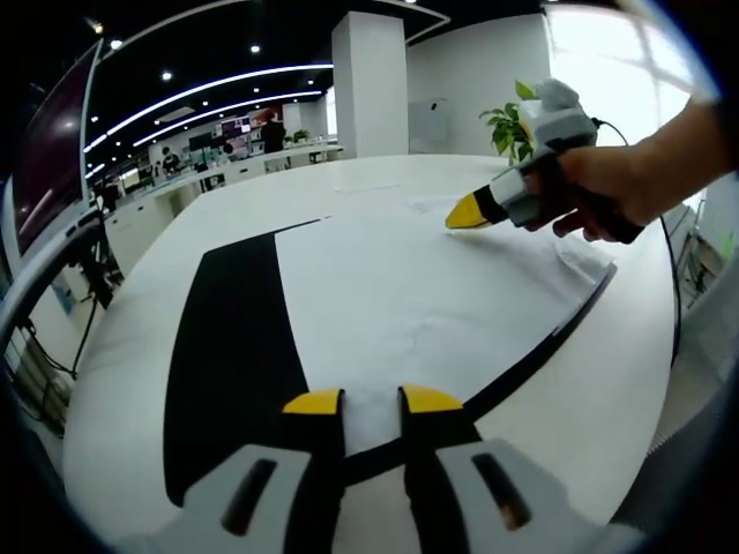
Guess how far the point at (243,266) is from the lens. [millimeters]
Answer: 246 millimeters
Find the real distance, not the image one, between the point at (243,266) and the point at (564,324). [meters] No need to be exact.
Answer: 0.31 meters
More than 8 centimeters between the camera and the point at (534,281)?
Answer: Yep
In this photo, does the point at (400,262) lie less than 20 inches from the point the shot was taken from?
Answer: Yep
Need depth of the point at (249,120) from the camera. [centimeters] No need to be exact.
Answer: 371 centimeters
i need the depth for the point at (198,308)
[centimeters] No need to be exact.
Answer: 19 centimeters
